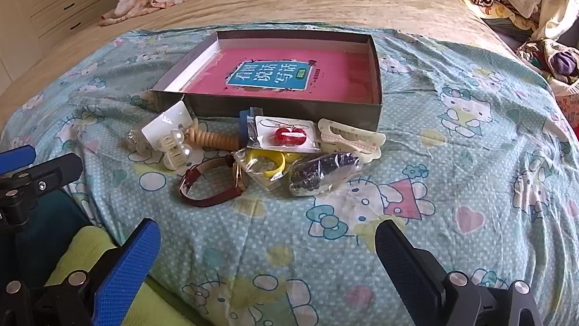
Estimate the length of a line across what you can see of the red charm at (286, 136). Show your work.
Actual size ≈ 3.3 cm
Endpoints: (274, 136), (306, 137)
Size in the image = √((306 − 274)² + (137 − 136)²) = 32 px
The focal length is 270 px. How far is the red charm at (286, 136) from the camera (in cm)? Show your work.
Depth = focal length × actual size / size in the image = 270 × 3.3 / 32 = 27.8 cm
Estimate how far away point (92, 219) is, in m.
0.275
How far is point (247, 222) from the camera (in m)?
0.237
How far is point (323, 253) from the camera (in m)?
0.208
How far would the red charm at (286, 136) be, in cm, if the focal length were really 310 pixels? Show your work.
Depth = focal length × actual size / size in the image = 310 × 3.3 / 32 = 32.0 cm
